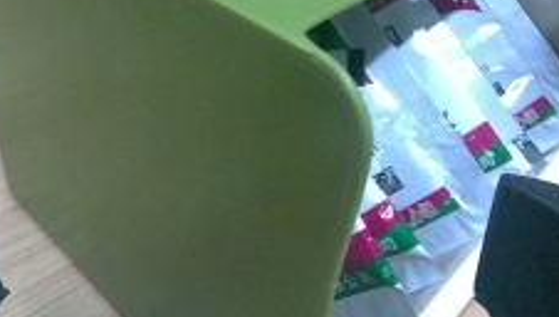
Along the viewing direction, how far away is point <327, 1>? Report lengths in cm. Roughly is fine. approx. 9 centimeters
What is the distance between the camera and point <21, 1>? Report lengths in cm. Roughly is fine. approx. 13 centimeters
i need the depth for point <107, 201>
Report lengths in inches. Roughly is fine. approx. 6 inches
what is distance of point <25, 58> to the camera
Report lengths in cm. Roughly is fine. approx. 14 centimeters
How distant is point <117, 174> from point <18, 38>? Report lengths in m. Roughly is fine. approx. 0.05 meters
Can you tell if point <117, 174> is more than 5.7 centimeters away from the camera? yes
